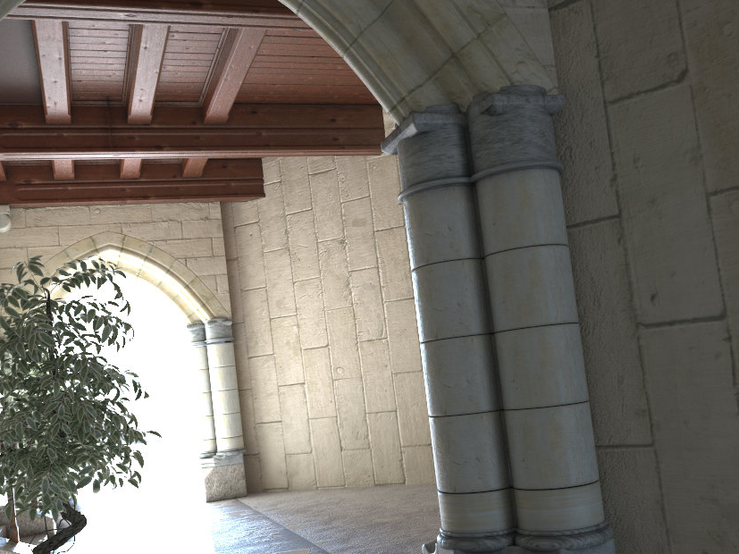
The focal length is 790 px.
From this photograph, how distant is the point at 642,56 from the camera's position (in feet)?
7.72

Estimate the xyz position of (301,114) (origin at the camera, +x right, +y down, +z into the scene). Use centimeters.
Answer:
(-57, -134, 669)

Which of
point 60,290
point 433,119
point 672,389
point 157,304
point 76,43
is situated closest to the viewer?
point 672,389

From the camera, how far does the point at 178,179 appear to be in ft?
25.4

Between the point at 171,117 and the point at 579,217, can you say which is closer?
the point at 579,217

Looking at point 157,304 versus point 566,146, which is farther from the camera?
point 157,304

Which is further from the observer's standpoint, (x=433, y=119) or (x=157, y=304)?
(x=157, y=304)

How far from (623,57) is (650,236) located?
535 millimetres

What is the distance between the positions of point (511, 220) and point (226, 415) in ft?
19.0

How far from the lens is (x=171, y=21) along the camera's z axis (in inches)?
166

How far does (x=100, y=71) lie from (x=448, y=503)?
4.43m

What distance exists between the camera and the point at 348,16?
2.43 m

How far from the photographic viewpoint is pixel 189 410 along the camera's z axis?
30.7ft

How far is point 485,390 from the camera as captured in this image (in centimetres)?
235

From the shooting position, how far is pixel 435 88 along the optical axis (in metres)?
2.49

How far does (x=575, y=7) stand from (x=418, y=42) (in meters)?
0.50

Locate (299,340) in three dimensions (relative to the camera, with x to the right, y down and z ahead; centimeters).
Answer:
(-69, 63, 774)

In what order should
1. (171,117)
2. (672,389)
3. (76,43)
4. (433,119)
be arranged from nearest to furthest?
(672,389)
(433,119)
(76,43)
(171,117)

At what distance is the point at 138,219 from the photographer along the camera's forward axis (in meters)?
7.70

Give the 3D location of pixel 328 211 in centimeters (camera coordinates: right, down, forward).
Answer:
(-40, -63, 771)

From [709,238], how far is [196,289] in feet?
20.2

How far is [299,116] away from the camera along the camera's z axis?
21.9 ft

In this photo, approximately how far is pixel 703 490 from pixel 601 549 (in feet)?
1.07
